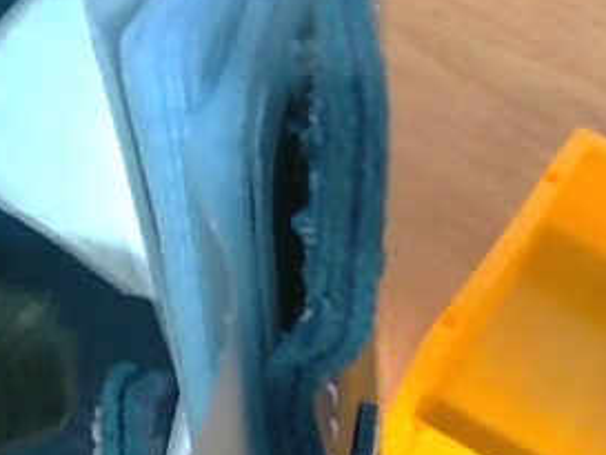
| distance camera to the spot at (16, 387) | 0.087 meters |
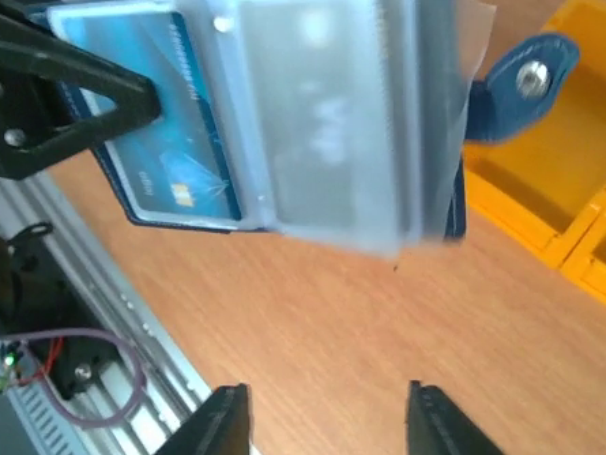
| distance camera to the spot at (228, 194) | 0.217 meters |
